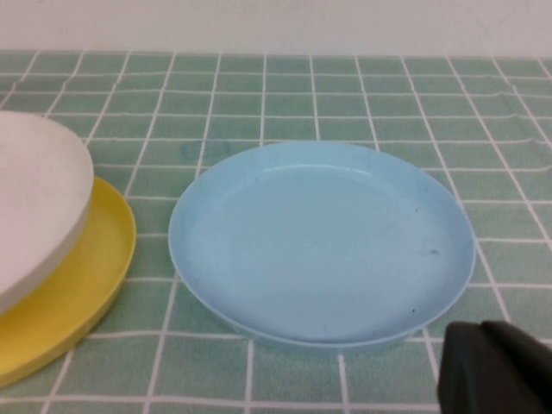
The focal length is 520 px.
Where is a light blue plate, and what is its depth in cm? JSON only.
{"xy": [319, 246], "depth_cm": 33.9}
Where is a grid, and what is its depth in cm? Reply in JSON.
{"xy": [158, 116], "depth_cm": 45.2}
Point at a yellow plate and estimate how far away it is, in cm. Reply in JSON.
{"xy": [43, 327], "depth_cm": 29.0}
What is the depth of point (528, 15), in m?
0.51
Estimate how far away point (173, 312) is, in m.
0.30
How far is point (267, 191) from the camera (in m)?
0.38
